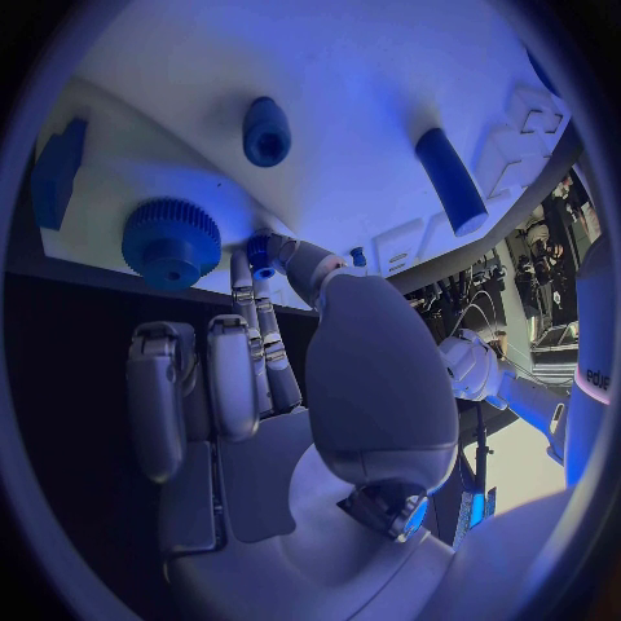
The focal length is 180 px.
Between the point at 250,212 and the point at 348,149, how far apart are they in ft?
0.201

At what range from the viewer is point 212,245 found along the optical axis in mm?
93

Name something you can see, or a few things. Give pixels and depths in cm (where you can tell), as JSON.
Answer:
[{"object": "longer blue cylinder", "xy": [450, 180]}, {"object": "round blue peg", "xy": [268, 132], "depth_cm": 3.9}, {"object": "blue toothed gear", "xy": [172, 239], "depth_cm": 7.4}]

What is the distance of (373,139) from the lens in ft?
0.212

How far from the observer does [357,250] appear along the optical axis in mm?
170

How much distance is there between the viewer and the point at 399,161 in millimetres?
77

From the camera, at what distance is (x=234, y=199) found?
8.3cm

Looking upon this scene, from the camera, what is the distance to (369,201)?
10.8 centimetres

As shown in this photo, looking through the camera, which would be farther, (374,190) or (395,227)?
(395,227)

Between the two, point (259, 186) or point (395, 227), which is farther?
point (395, 227)

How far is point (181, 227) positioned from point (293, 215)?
0.067 metres

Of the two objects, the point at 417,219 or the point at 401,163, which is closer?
the point at 401,163

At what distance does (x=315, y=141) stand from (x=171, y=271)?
0.092 metres

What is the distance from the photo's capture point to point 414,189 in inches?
3.97

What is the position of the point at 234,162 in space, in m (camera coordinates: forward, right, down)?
(0.063, -0.031, -0.052)

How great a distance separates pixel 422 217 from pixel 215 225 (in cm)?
17.5

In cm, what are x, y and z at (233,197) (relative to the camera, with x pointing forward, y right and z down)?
(8.1, -3.8, -4.8)

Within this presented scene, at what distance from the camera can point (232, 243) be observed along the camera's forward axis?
116mm
